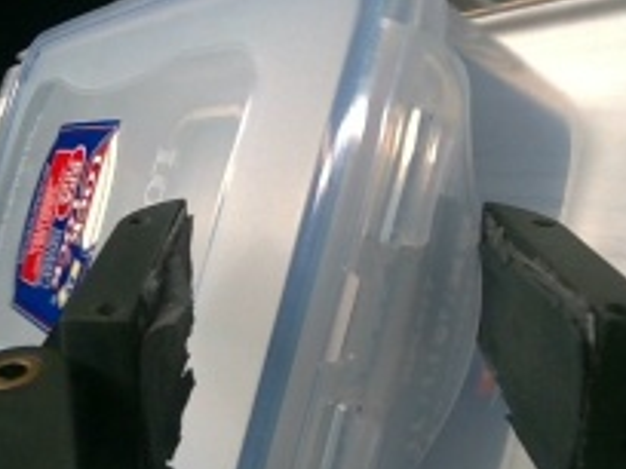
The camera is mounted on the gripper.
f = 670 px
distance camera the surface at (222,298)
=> The surface at (222,298) sits about 3.7 in away.
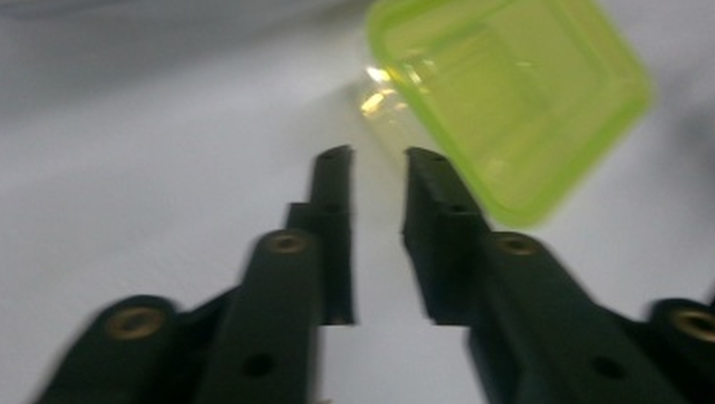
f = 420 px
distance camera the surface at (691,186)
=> The surface at (691,186) sits about 12.1 in away.
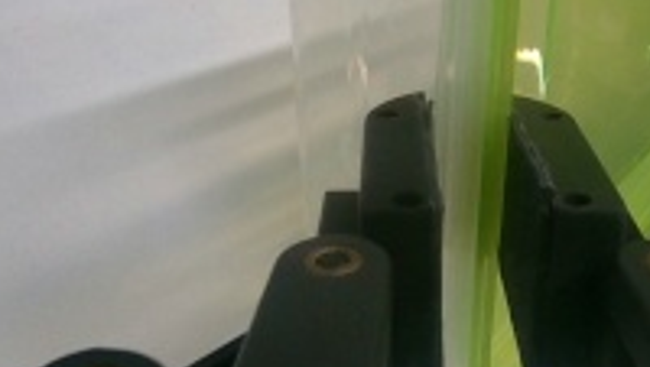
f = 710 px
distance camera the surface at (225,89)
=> The surface at (225,89) sits about 7.2 in away.
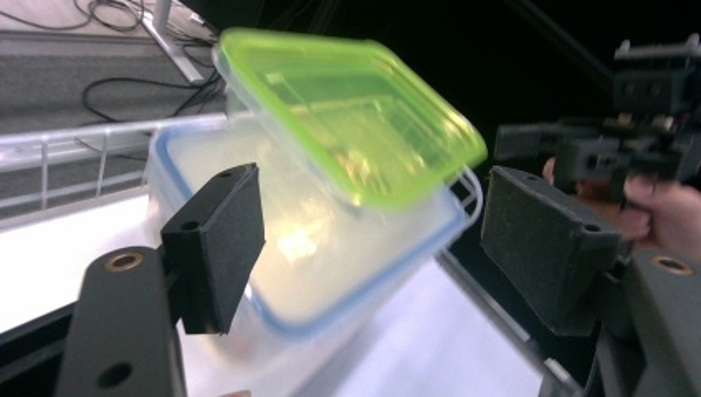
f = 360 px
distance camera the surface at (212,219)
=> The surface at (212,219) sits about 3.0 in away.
